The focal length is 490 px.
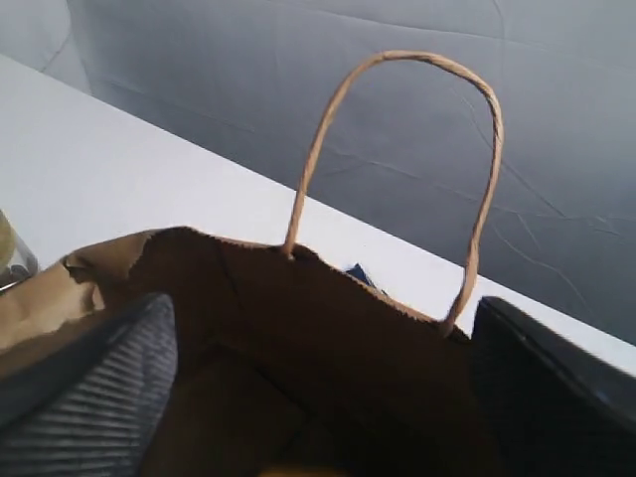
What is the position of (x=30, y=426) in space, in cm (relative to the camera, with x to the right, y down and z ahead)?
(-3.6, 2.6, 6.2)

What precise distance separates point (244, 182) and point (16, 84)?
0.366 m

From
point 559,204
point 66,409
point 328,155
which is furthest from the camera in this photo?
point 328,155

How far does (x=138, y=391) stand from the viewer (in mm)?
92

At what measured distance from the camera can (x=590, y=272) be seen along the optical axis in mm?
777

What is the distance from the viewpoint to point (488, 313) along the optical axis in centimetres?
10.5

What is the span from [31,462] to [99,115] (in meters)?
0.684

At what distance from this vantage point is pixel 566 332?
520mm

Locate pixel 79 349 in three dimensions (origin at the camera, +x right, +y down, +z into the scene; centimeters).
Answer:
(-4.1, 2.2, 8.5)

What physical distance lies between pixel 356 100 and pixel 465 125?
0.590 ft

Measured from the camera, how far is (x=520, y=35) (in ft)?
2.069

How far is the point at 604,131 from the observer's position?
0.645 metres

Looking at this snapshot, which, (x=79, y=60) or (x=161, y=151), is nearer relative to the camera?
(x=161, y=151)

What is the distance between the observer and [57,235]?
525 millimetres

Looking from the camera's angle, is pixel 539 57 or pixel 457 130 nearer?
pixel 539 57

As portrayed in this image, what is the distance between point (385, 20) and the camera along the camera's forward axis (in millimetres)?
701

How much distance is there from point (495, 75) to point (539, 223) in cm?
24.6
